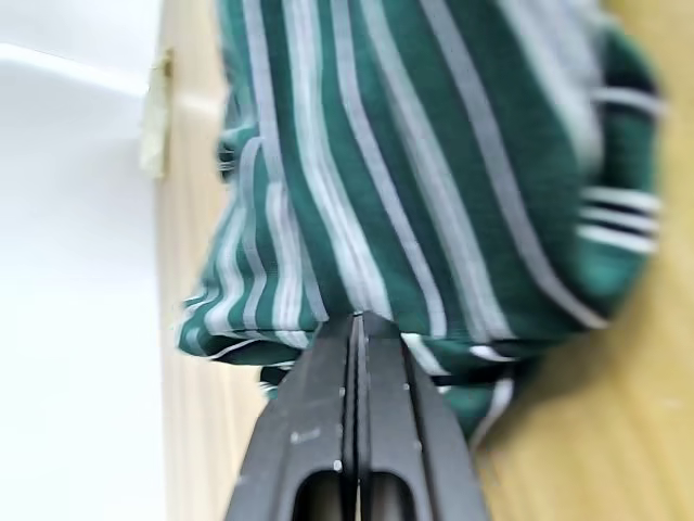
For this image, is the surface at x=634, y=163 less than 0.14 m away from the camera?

yep

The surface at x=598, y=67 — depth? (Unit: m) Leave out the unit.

0.064

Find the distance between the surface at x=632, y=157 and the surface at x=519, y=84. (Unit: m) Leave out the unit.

0.029

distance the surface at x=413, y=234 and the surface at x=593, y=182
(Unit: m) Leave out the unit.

0.039

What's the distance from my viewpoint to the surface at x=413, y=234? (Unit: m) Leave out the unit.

0.085

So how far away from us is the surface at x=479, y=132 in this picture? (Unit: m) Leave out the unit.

0.072

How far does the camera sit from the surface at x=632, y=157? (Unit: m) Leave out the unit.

0.068

